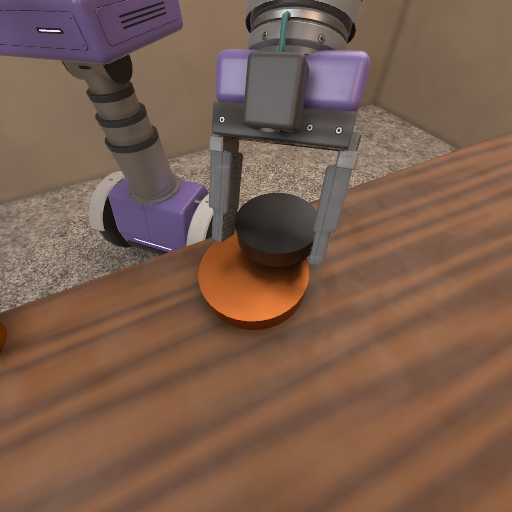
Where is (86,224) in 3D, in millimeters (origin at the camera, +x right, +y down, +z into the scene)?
(-961, -179, 1353)

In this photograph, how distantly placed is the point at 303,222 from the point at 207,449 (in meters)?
0.195

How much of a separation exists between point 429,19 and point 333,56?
7.419ft

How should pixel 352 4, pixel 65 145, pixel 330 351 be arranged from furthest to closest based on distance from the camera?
1. pixel 65 145
2. pixel 330 351
3. pixel 352 4

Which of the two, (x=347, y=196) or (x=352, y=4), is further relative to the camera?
(x=347, y=196)

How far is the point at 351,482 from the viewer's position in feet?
0.522

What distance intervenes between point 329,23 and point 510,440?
296mm

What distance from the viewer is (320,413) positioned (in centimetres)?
18.3

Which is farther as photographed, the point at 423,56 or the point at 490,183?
the point at 423,56

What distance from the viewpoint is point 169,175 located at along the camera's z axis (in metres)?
0.868

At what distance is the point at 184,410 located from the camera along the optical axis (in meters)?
0.187

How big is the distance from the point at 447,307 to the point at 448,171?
237 mm

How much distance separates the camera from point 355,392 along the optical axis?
19.0 centimetres

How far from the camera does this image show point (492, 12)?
4.190 ft

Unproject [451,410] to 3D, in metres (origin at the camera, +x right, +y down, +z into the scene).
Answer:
(0.148, 0.117, 0.180)

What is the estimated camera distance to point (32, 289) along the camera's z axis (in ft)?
3.637

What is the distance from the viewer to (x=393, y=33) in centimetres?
173.9

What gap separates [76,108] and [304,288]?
5.631 ft

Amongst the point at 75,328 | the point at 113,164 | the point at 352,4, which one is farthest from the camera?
the point at 113,164

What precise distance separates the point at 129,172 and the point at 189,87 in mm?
1009

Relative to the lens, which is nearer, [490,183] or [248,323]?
[248,323]

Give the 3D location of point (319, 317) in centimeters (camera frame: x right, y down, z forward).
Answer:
(6.1, 5.9, 22.8)

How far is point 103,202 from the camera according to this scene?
956 millimetres
